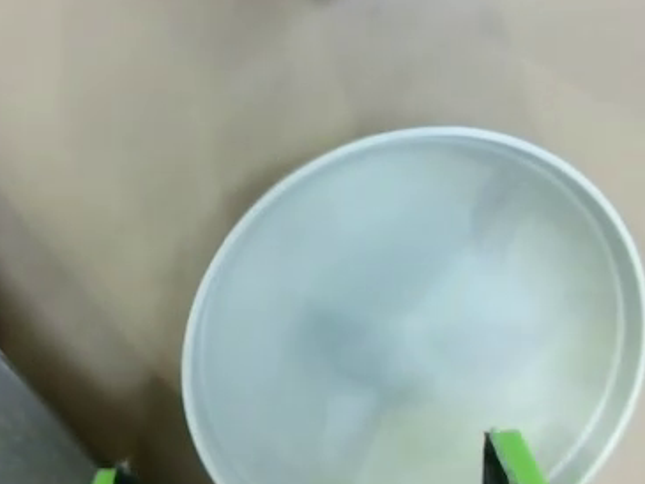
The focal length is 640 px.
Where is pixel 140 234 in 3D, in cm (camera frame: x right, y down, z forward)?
(-5.2, -0.2, 18.0)

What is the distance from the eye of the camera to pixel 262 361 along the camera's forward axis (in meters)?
0.18

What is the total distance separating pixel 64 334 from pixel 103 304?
0.051ft

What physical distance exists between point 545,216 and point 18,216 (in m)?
0.16

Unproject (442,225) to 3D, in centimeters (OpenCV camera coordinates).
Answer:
(3.6, -0.5, 18.8)

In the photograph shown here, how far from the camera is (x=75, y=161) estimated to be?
173mm

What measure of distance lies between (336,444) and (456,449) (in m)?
0.04

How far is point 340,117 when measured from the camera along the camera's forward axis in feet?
0.61

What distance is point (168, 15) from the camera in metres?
0.17

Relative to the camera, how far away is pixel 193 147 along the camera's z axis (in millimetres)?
179

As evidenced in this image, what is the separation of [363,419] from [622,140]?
0.13 m

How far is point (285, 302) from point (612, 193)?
12.2 centimetres

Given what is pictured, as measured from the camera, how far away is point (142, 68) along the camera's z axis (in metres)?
0.17

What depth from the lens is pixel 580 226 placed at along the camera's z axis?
0.648 ft

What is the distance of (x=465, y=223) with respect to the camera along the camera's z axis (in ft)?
0.62

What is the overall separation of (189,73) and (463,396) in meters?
0.13

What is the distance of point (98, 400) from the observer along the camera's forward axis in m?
0.19

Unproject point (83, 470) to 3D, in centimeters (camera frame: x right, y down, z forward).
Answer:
(-7.0, 7.0, 17.5)
